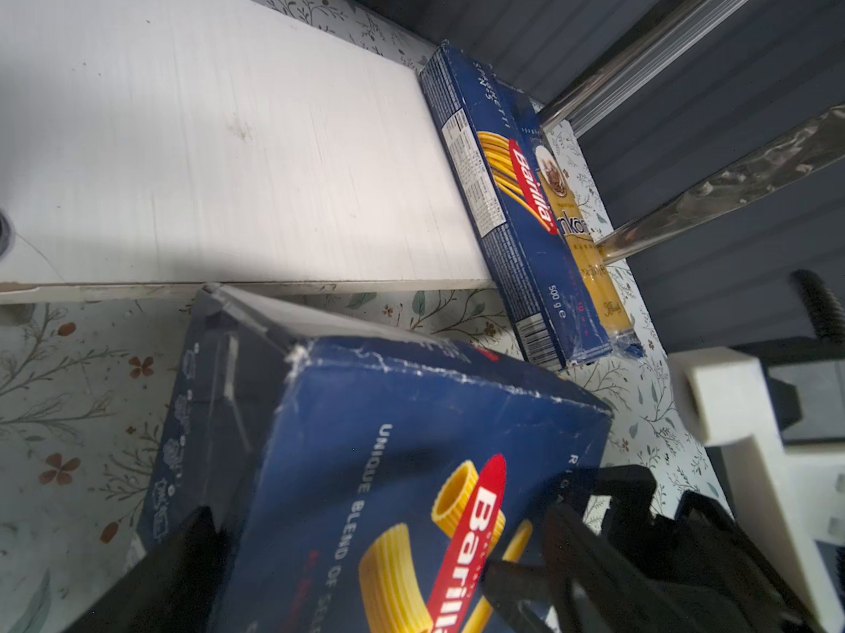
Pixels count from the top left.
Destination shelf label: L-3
Estimate depth: the narrow spaghetti box located at (509,217). In m, please.
Answer:
Around 0.279 meters
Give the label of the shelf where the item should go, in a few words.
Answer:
Shelf L-3
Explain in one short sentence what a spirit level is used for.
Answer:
A spirit level is used to check whether a surface is perfectly horizontal or vertical.
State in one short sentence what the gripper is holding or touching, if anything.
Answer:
The gripper's black fingers are at a large blue Barilla rigatoni box.
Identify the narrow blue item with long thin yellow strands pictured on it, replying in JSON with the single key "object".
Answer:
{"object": "spaghetti box"}
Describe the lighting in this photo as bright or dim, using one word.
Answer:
Dim
